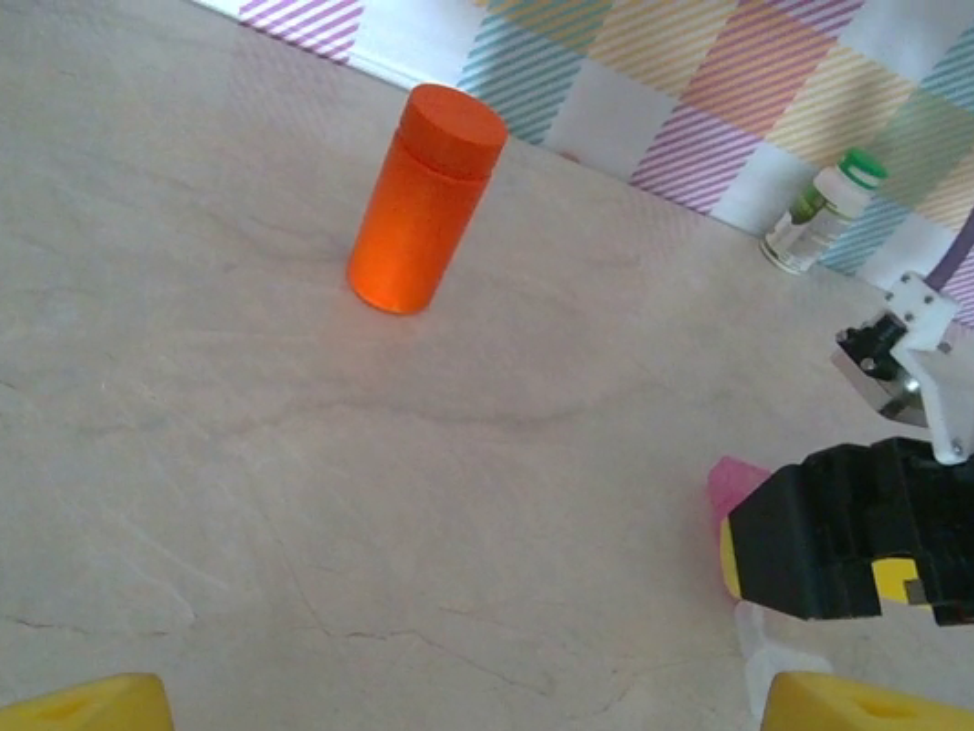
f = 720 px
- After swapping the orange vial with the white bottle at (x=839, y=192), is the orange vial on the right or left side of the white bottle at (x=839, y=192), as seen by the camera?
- Right.
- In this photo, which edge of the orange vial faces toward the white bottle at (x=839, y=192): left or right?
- Right.
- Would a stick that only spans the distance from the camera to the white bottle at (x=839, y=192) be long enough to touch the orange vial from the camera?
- Yes.
